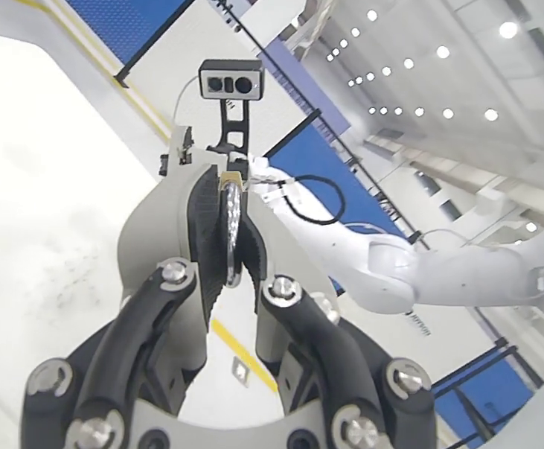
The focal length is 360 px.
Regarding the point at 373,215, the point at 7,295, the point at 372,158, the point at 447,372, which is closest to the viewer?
the point at 7,295

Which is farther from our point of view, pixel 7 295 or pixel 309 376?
pixel 7 295

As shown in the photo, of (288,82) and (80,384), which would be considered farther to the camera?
(288,82)

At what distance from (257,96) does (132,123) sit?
2691 mm

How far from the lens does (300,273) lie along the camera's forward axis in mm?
102

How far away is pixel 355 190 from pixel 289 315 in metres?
3.239

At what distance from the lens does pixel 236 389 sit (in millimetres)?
547

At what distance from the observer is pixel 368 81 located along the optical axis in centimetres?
650.9

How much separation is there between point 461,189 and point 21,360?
7.083m

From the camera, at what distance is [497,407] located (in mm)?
3815

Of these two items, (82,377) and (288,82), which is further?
(288,82)

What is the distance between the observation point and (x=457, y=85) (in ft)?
18.415

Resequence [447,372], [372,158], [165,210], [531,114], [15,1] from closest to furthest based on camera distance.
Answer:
[165,210] → [15,1] → [447,372] → [531,114] → [372,158]

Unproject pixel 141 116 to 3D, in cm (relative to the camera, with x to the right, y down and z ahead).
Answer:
(-114.3, -94.4, 296.7)

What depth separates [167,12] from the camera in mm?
2798

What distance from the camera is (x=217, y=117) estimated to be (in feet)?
10.036

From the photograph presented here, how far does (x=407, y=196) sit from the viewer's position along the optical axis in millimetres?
6502

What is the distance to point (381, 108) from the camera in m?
6.700

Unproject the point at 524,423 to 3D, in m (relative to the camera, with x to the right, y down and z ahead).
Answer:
(0.254, 0.200, 0.377)

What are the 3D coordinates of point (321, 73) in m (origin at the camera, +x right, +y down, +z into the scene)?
(0.905, -2.760, 6.436)

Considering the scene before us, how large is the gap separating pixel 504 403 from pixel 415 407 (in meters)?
4.736

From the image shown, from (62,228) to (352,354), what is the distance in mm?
426

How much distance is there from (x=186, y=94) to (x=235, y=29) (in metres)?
0.693
